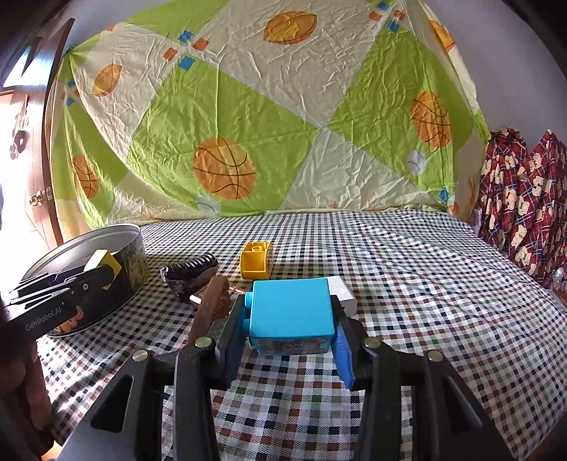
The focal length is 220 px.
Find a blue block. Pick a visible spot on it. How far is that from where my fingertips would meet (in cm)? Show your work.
Where the fingertips would meet: pixel (287, 304), depth ≈ 12.9 cm
Blue block: pixel (292, 321), depth ≈ 9.3 cm
Ahead = object depth − fingertip depth = 9.3 − 12.9 = -3.6 cm
Right of the fingertips ≈ 0.2 cm
Down from the fingertips ≈ -0.2 cm
Distance = √(ahead² + right² + down²) = √((-3.6)² + 0.2² + (-0.2)²) = 3.6 cm
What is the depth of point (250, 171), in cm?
48.9
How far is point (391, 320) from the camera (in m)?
0.189
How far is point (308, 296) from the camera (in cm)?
10.1
